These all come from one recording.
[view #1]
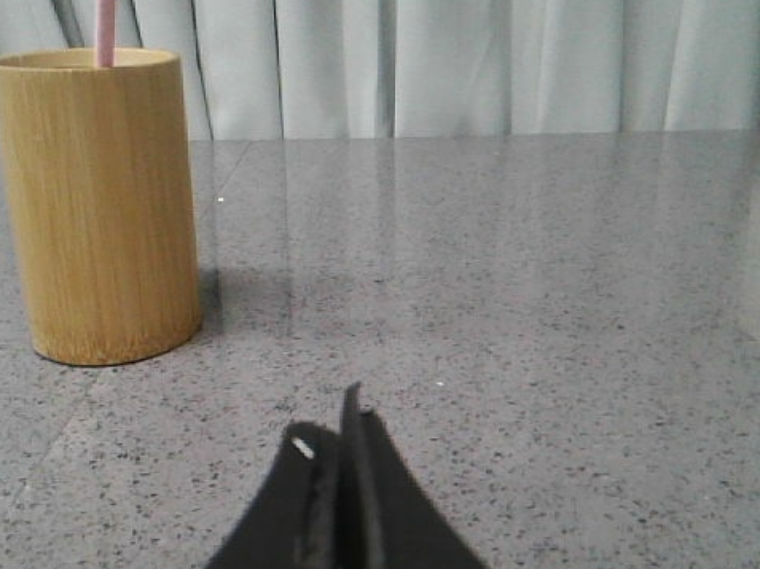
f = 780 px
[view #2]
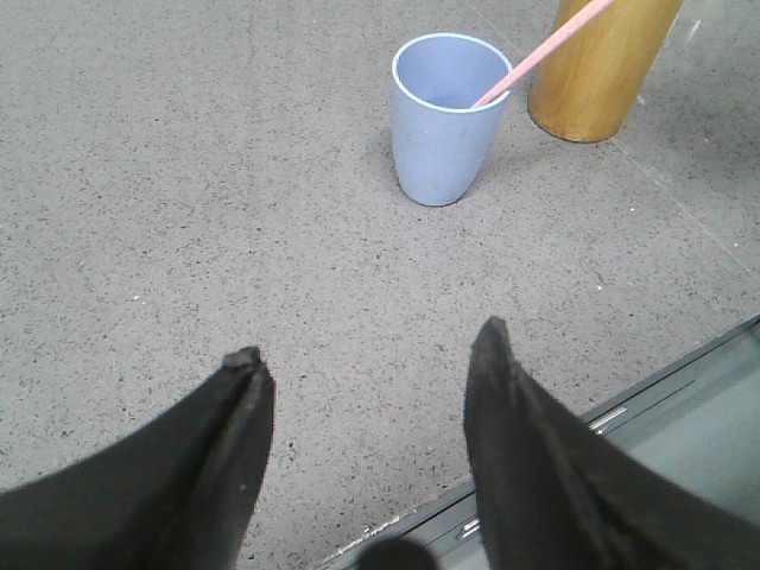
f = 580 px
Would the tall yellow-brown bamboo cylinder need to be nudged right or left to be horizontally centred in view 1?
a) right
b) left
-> a
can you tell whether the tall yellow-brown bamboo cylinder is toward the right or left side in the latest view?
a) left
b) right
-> b
